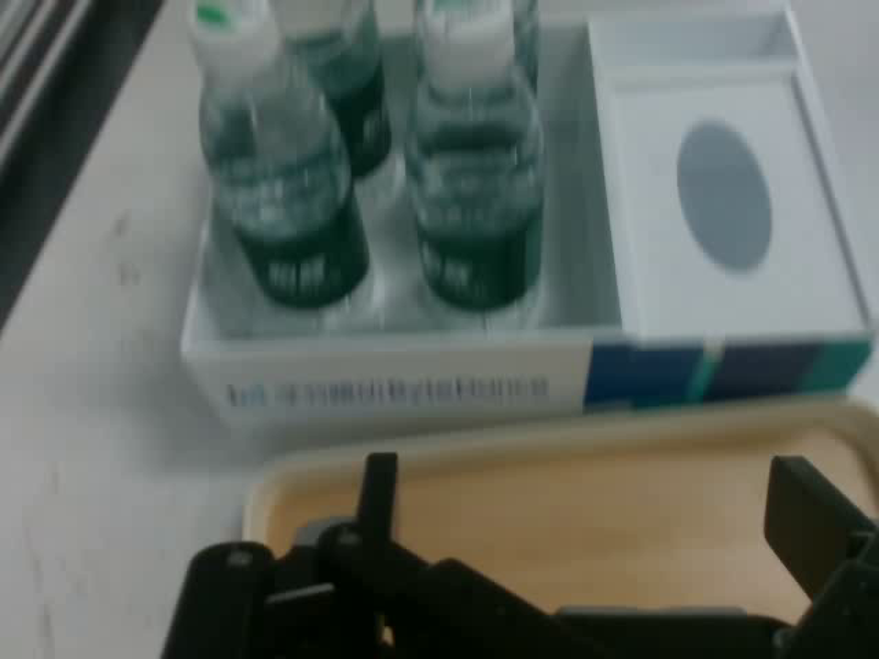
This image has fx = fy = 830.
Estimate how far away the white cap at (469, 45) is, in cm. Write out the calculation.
Actual span ~ 3.1 cm
Endpoints: (425, 45), (514, 45)
Span in pixels = 514 - 425 = 89 px
Depth = focal length * actual span / span in pixels = 830 * 3.1 / 89 = 28.9 cm
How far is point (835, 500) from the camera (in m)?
0.149
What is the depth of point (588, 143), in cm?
44.6
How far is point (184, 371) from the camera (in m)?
0.445
